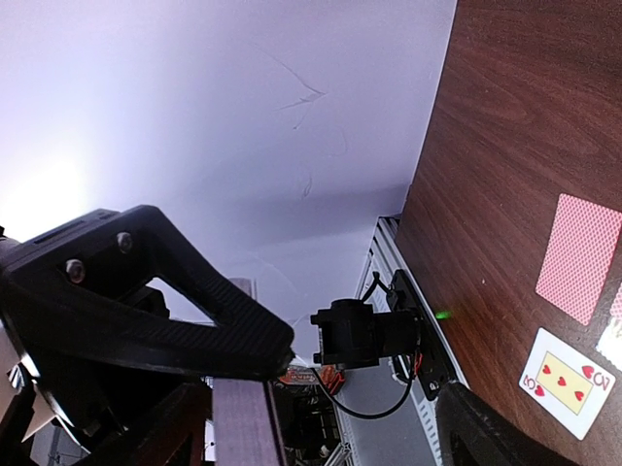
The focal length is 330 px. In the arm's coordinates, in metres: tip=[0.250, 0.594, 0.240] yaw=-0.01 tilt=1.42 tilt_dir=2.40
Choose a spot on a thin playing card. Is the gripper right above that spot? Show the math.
Thin playing card: at (567, 382)
Where the gripper would land: (321, 406)
Offset right in the picture ≈ -0.076 m (measured in the arm's xy plane; from this camera angle, the point appears right of the landing spot)
Offset up in the picture ≈ -0.038 m (measured in the arm's xy plane; from this camera angle, the point appears above the landing spot)
Picture right, in the arm's axes = (cos(yaw), sin(yaw)) = (cos(-0.01), sin(-0.01)) = (1.000, -0.010)
Picture up, in the arm's axes = (-sin(yaw), cos(yaw)) = (0.010, 1.000)
Move = offset right × picture right + offset up × picture up = -0.076 × (1.000, -0.010) + (-0.038) × (0.010, 1.000) = (-0.076, -0.037) m
Target = tip + move = (0.250, 0.594) + (-0.076, -0.037) = (0.174, 0.557) m
Distance to move = √((-0.076)² + (-0.037)²) = 0.085 m
Lined up (within 0.02 m)? 0.085 ≥ 0.02, so no
